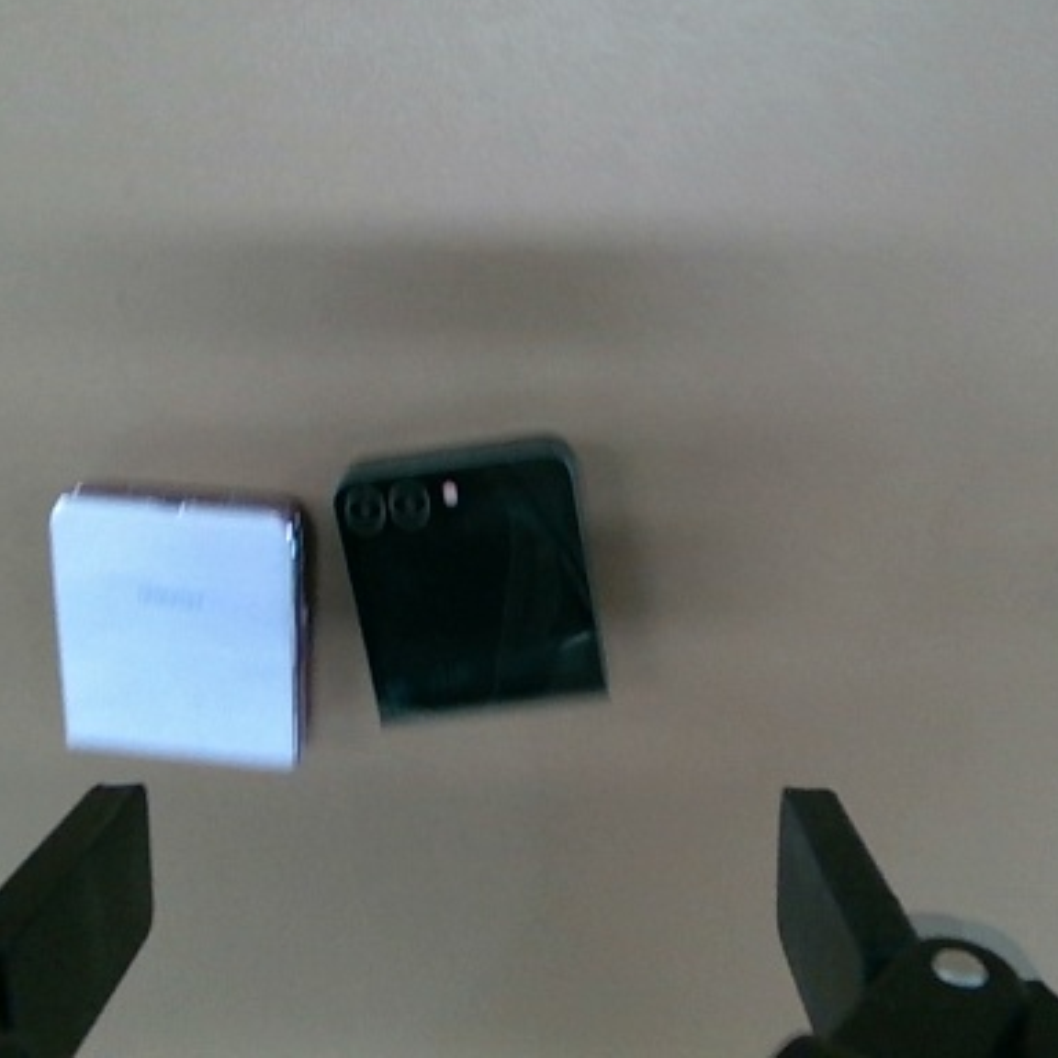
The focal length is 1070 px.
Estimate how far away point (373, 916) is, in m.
0.371
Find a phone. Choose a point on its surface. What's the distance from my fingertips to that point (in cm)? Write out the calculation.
Where the fingertips would meet: pixel (465, 812), depth ~ 16.4 cm
Phone: pixel (464, 535), depth ~ 31.6 cm
Ahead = object depth - fingertip depth = 31.6 - 16.4 = 15.2 cm
Right of the fingertips ~ -1.0 cm
Down from the fingertips ~ -2.5 cm
Total distance = sqrt(ahead**2 + right**2 + down**2) = sqrt(15.2**2 + (-1.0)**2 + (-2.5)**2) = 15.4 cm
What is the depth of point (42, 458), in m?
0.328
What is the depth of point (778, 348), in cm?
31.1
